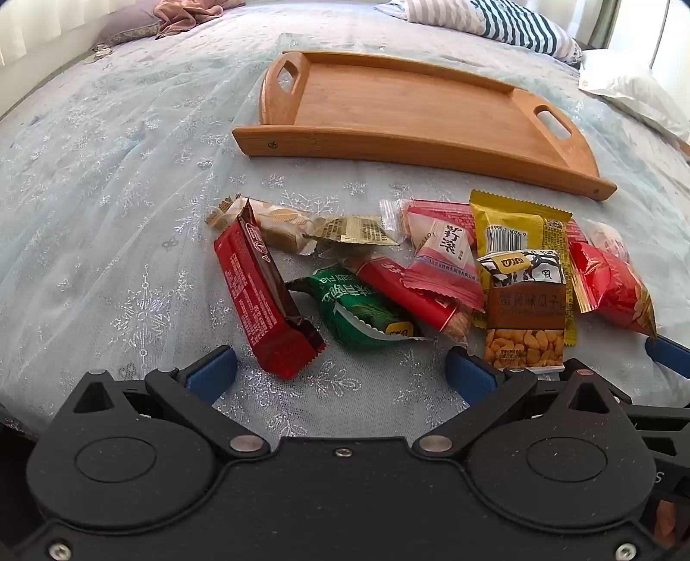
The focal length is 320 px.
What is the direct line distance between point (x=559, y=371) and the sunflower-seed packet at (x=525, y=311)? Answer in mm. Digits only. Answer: 44
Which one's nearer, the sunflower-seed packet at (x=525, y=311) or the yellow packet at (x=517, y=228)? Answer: sunflower-seed packet
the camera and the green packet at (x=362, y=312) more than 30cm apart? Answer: no
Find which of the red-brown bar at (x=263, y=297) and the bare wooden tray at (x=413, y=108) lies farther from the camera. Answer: bare wooden tray
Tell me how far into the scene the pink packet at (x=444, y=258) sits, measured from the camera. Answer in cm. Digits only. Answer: 15.3
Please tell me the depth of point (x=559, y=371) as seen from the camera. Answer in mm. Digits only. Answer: 142
